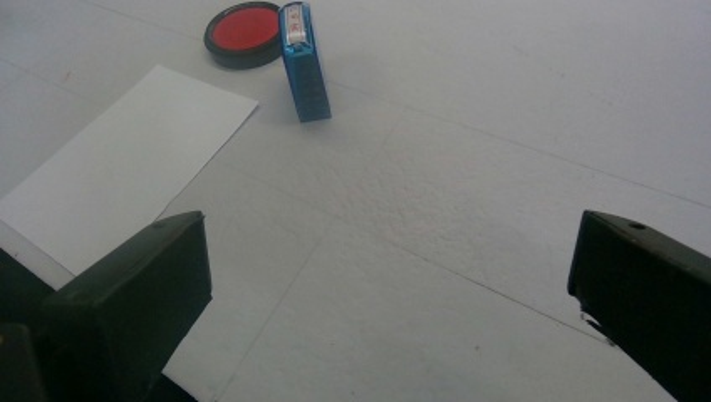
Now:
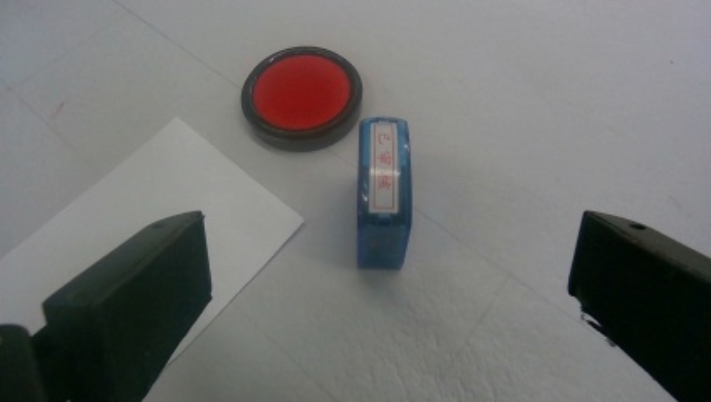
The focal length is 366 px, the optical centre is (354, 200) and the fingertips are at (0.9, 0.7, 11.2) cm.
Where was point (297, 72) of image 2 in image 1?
[242, 18]
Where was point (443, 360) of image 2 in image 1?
[366, 161]
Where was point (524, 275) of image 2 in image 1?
[417, 105]
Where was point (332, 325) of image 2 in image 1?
[286, 157]
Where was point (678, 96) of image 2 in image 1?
out of view
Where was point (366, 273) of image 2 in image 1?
[307, 124]
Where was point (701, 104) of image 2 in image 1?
out of view
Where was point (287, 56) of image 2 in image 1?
[233, 10]
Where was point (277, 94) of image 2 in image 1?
[229, 32]
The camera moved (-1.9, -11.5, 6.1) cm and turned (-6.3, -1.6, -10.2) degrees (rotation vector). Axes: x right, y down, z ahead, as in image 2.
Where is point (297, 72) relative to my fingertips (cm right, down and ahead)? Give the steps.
In image 1: (242, 18)
Lens distortion: small
Without the rotation = (242, 18) rotated by (6.3, 1.6, 10.2) degrees = (286, -51)
Parallax in y = -51 − 72 = -123 px
Pixels from centre = -51 − 200 = -251 px
Depth = (focal length × move down − pixels from centre × move ahead) ÷ parallax = (366 × (-11.5) − (-251) × 6.1) ÷ (-123) = (-4209 − (-1531.1)) ÷ (-123) = -2677.9 ÷ (-123) = 21.8 cm
Right of the camera = (x − centre x) × depth ÷ focal length = (297 − 354) × 21.8 ÷ 366 = -3.4 cm
Down from the camera = (y − centre y) × depth ÷ focal length = (72 − 200) × 21.8 ÷ 366 = -7.6 cm
From the fingertips = (right, down, depth) − fingertips = (-3.4, -7.6, 21.8) − (0.9, 0.7, 11.2) = (-4.3, -8.3, 10.6) cm
Between the fingers? no
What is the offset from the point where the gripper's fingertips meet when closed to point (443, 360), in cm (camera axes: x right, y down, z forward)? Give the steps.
In image 1: (366, 161)
Lens distortion: small
Without the rotation = (366, 161) rotated by (6.3, 1.6, 10.2) degrees = (387, 124)
Parallax in y = 124 − 360 = -236 px
Pixels from centre = 124 − 200 = -76 px
Depth = (focal length × move down − pixels from centre × move ahead) ÷ parallax = (366 × (-11.5) − (-76) × 6.1) ÷ (-236) = (-4209 − (-463.6)) ÷ (-236) = -3745.4 ÷ (-236) = 15.9 cm
Right of the camera = (x − centre x) × depth ÷ focal length = (443 − 354) × 15.9 ÷ 366 = 3.9 cm
Down from the camera = (y − centre y) × depth ÷ focal length = (360 − 200) × 15.9 ÷ 366 = 7.0 cm
From the fingertips = (right, down, depth) − fingertips = (3.9, 7.0, 15.9) − (0.9, 0.7, 11.2) = (3.0, 6.3, 4.7) cm
Between the fingers? no
